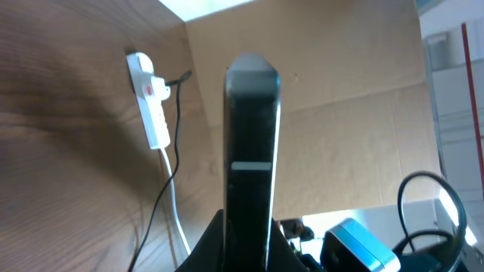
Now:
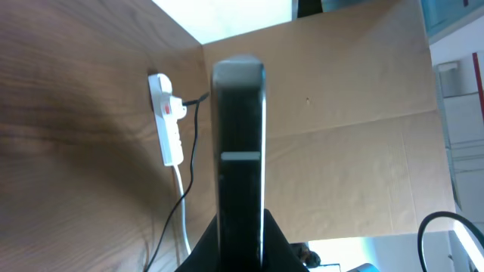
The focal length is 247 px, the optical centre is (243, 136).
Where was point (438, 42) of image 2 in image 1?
[427, 13]
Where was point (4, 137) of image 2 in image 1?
out of view
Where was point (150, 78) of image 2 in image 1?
[128, 57]
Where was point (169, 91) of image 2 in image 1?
[150, 70]
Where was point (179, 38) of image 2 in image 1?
[159, 15]
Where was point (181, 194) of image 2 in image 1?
[169, 177]
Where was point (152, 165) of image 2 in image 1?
[138, 148]
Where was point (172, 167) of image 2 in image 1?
[158, 150]
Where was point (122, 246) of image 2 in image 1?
[110, 232]
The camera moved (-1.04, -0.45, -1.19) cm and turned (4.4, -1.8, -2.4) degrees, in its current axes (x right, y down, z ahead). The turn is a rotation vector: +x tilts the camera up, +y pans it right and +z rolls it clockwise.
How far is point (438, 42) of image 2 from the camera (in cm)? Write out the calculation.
In image 1: (427, 13)
Lens distortion: small
Corrected for the turn = (427, 13) rotated by (-4.4, 1.8, 2.4) degrees = (437, 41)
Disparity in x = 437 - 438 = -1 px, too small to triangulate
Depth ≈ 228.9 cm
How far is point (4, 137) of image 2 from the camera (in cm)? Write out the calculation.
In image 1: out of view, so can't triangulate
Depth ≈ 24.9 cm
